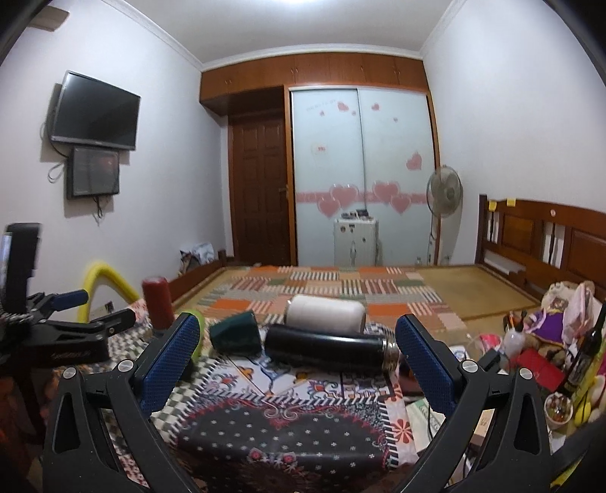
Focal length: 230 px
(1) The patterned cloth @ (303,429) or the spot at (341,325): which one is farther away from the camera?
A. the spot at (341,325)
B. the patterned cloth @ (303,429)
Solution: A.
(2) How far does the spot at (421,354) lie from the point of view of this shot?
A. 0.3 ft
B. 0.1 ft
Solution: A.
(3) distance camera the spot at (383,251)
A. 4.1 ft
B. 7.3 ft
C. 2.3 ft
Solution: B.
(4) What's the z-distance of the spot at (323,120) from the camera?
A. 6.7 ft
B. 9.8 ft
Solution: A.
(5) Do you think the spot at (292,155) or the spot at (142,264) is closer to the camera?
A. the spot at (142,264)
B. the spot at (292,155)
Solution: A.
(6) Could you check if the spot at (415,203) is closer to the camera than 13 ft?
A. Yes
B. No
Solution: A.
(7) How long would a straight line from the patterned cloth @ (303,429) to the spot at (421,354) be?
A. 1.3 ft
B. 0.7 ft
Solution: B.
(8) Q: distance between the spot at (142,264) and the spot at (341,325)?
A. 0.6 ft
B. 5.4 ft
C. 2.5 ft
D. 1.2 ft
Solution: B.
